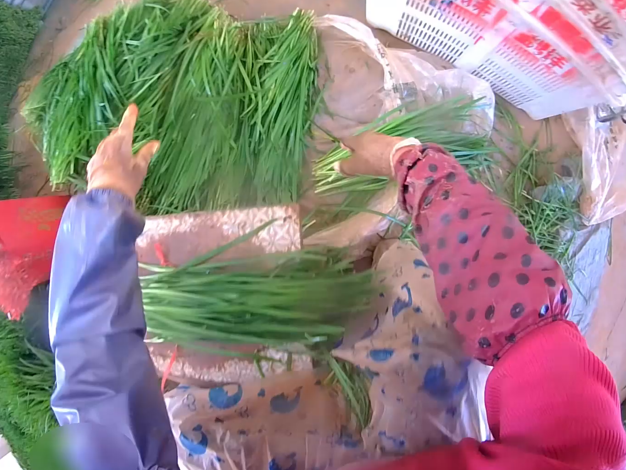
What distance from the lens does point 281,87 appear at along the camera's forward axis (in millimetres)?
567

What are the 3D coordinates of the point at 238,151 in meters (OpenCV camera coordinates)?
(-0.166, -0.186, 0.596)

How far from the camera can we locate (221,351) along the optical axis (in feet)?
1.45

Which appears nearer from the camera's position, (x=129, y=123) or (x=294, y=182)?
(x=129, y=123)

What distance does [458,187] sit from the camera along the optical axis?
10.46 inches

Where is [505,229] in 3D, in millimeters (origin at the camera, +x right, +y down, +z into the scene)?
(173, -1, 210)

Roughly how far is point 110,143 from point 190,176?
30.2 centimetres

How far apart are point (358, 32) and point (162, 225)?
2.049 ft

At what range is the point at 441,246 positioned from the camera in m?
0.27

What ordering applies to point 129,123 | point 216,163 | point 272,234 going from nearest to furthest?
1. point 129,123
2. point 272,234
3. point 216,163

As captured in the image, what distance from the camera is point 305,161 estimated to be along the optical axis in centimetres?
66.8

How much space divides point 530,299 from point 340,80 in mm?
668

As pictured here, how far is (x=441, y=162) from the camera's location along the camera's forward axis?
29.5cm

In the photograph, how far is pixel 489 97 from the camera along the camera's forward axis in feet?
1.74

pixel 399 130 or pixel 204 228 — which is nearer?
pixel 204 228

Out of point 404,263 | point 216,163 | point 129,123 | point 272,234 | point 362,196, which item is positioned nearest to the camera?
point 129,123

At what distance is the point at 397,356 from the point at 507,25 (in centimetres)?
59.9

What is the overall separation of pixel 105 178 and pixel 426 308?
1.409 ft

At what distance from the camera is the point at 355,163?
0.41 metres

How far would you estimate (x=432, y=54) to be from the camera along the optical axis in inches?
22.96

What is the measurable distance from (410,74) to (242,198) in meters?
0.50

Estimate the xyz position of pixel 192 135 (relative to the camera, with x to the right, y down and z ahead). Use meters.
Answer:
(-0.269, -0.217, 0.556)

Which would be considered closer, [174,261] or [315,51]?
[174,261]
